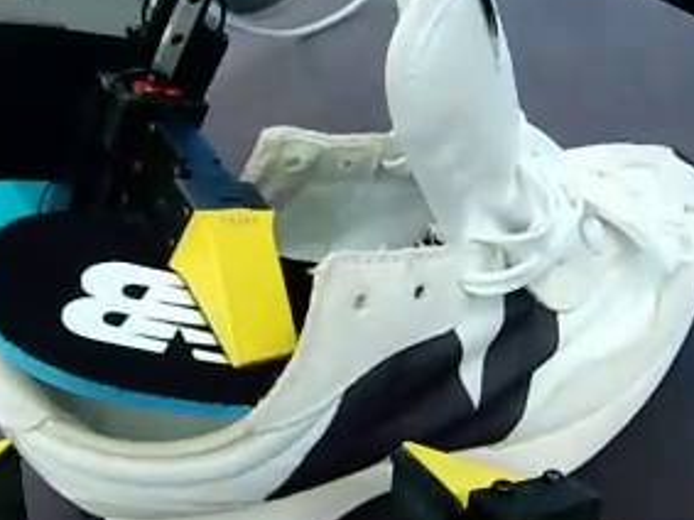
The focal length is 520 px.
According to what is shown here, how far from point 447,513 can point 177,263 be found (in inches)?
3.57

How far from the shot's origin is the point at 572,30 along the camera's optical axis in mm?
410

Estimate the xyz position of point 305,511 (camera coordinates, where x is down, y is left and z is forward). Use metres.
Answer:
(0.085, 0.010, 0.162)

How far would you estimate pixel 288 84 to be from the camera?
1.450ft

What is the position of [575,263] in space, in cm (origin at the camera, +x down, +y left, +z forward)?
(0.1, -6.8, 14.3)

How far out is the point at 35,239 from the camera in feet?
0.39

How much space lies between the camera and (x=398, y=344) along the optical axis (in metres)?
0.12

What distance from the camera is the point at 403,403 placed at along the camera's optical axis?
0.13m

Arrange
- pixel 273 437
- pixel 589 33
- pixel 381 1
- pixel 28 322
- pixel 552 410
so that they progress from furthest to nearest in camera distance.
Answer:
pixel 381 1 > pixel 589 33 > pixel 552 410 > pixel 273 437 > pixel 28 322

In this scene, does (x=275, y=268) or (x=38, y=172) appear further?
(x=38, y=172)

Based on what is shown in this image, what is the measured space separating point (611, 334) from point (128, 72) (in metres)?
0.18

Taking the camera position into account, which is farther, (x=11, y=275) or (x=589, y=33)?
(x=589, y=33)

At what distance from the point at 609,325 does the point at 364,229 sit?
8.8 centimetres

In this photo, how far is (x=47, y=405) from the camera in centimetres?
11.6

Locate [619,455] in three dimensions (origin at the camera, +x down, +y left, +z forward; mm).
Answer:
(72, -109, 170)

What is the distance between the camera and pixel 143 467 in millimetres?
116

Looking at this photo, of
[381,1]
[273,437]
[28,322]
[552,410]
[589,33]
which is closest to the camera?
[28,322]

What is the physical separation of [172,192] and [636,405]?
0.17 metres

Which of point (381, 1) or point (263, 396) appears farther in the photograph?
point (381, 1)

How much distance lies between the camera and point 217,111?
0.44 metres

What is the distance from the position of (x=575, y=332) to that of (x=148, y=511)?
13.5 centimetres

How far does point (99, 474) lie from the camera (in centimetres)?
11.6

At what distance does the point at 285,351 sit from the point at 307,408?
0.02 meters
